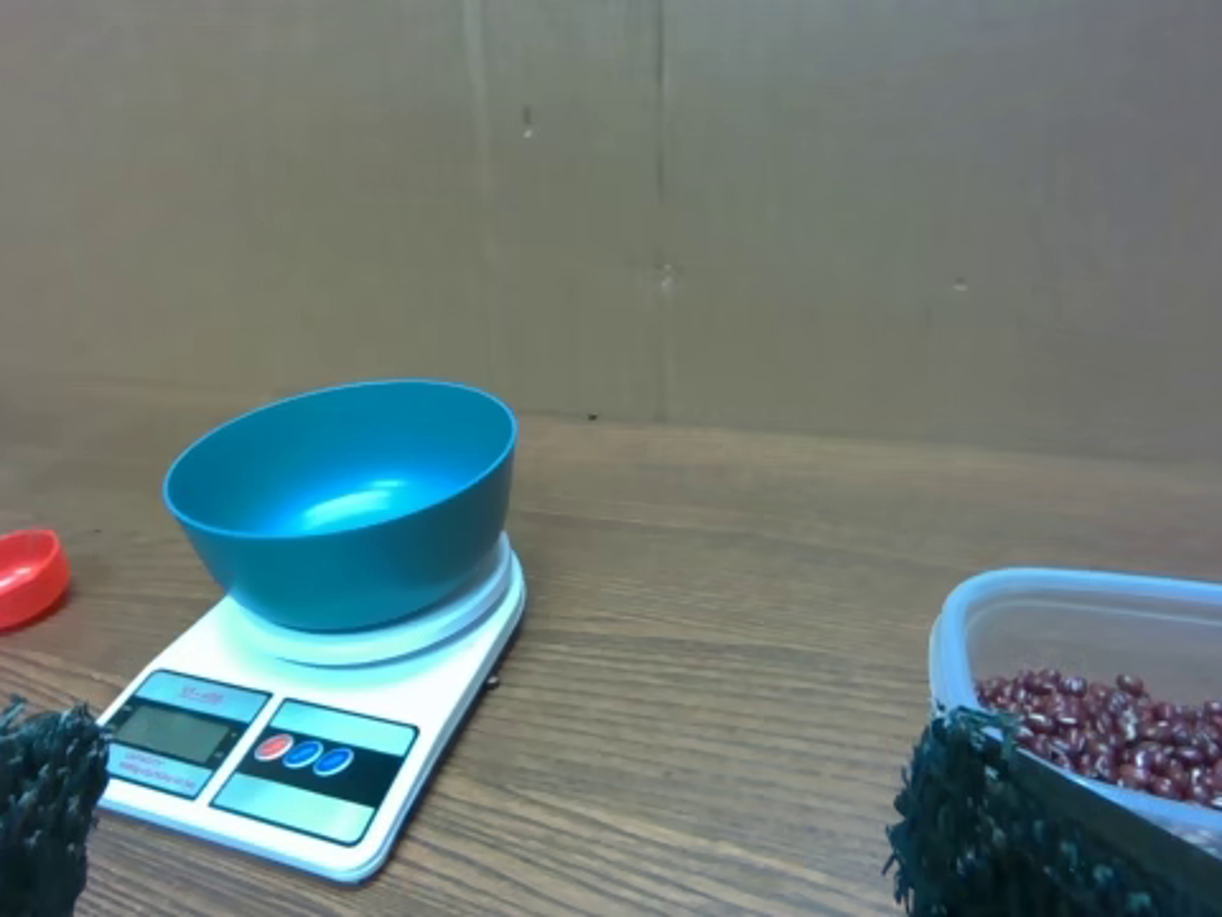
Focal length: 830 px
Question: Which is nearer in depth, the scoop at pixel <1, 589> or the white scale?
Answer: The white scale

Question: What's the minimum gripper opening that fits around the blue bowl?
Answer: Roughly 138 mm

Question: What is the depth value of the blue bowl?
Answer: Roughly 470 mm

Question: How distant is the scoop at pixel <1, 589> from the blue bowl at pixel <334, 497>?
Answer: Roughly 189 mm

